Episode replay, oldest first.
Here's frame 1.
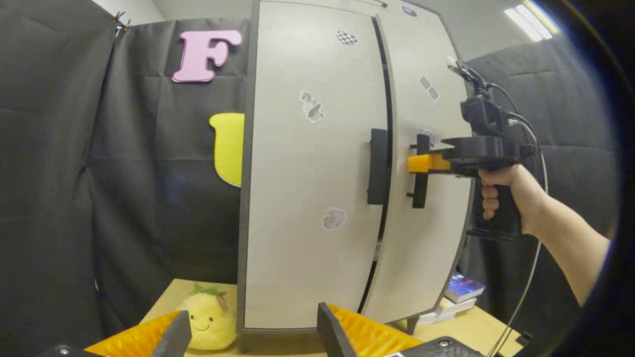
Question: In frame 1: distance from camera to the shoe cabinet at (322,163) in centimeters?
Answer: ~44.5 centimetres

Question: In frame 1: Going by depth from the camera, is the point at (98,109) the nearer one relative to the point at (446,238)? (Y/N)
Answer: N

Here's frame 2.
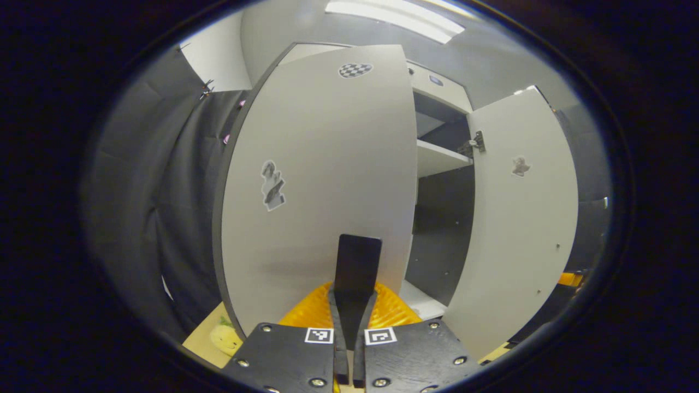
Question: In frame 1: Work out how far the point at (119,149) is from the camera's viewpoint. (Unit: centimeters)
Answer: ~69.0 centimetres

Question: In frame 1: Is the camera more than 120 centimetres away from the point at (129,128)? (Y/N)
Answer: N

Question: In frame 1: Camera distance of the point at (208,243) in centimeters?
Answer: ~85.9 centimetres

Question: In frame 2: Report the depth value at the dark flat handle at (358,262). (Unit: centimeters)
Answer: ~12.1 centimetres

